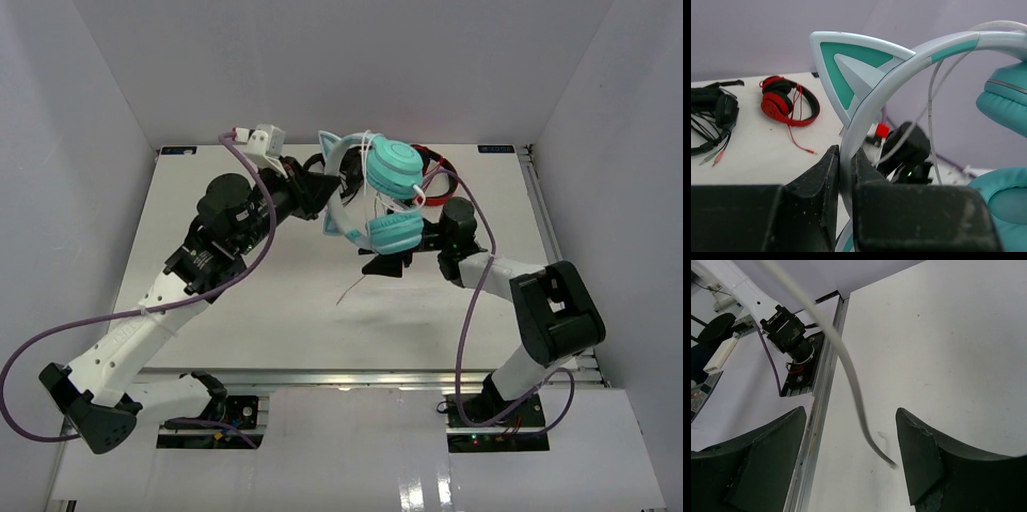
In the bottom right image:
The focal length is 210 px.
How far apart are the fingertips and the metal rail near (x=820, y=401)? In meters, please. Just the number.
0.320

